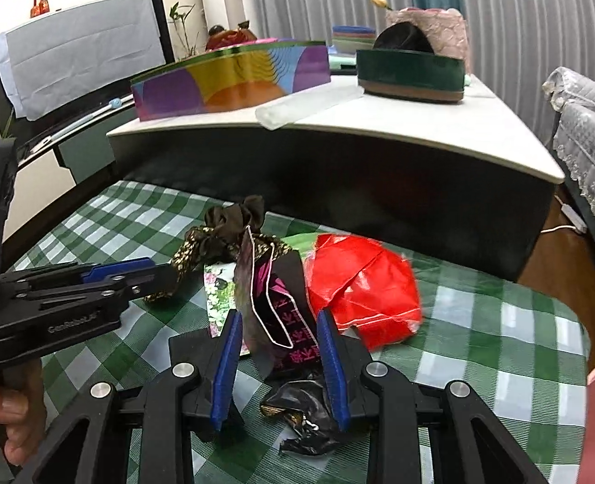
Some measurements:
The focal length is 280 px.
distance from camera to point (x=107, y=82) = 104.0 centimeters
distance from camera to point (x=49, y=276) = 13.3 centimeters
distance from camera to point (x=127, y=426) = 5.9 centimeters
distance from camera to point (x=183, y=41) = 138.7 centimeters
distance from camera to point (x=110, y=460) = 4.2 centimeters
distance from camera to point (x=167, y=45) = 122.6 centimeters
